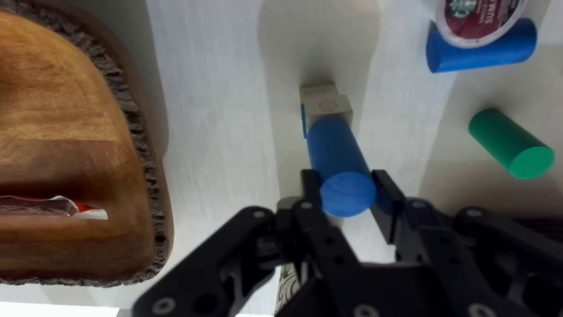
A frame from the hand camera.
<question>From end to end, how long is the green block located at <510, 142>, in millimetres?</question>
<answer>About 65mm, I think.</answer>
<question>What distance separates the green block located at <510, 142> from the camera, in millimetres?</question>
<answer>227mm or so.</answer>
